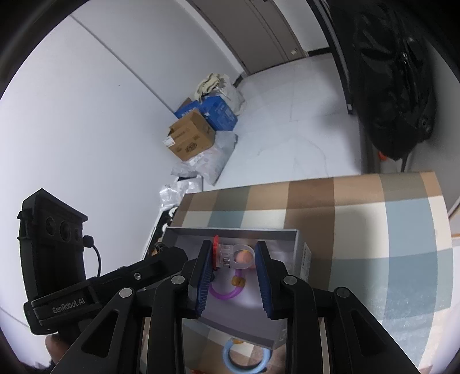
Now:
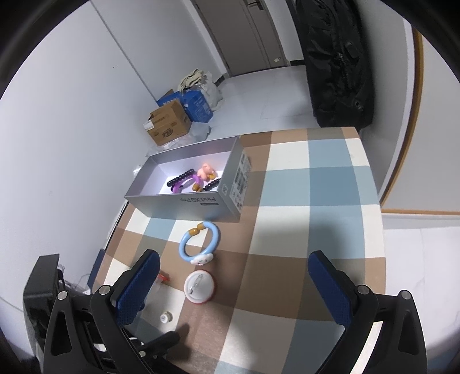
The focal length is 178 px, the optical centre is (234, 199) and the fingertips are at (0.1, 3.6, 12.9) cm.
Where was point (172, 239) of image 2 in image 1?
[213, 339]
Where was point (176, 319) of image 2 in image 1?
out of view
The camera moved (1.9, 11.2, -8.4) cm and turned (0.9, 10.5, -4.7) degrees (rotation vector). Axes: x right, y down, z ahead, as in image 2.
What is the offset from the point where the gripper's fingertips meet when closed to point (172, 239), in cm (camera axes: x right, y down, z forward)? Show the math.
Match in image 1: (213, 339)
Lens distortion: too large to triangulate
Estimated depth ≈ 24.1 cm
Right of the camera ≈ -9.0 cm
Down from the camera ≈ 5.7 cm
Offset = (right, down, depth) - fingertips = (-9.0, 5.7, 24.1) - (0.1, 3.6, 12.9) = (-9.1, 2.1, 11.2) cm
Would closing now pinch that exact spot? no
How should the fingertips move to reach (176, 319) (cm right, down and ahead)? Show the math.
Match in image 1: out of view, so can't triangulate
Estimated depth ≈ 16.5 cm
Right of the camera ≈ -6.8 cm
Down from the camera ≈ 14.0 cm
Offset = (right, down, depth) - fingertips = (-6.8, 14.0, 16.5) - (0.1, 3.6, 12.9) = (-6.9, 10.4, 3.6) cm
Would closing now pinch that exact spot? no
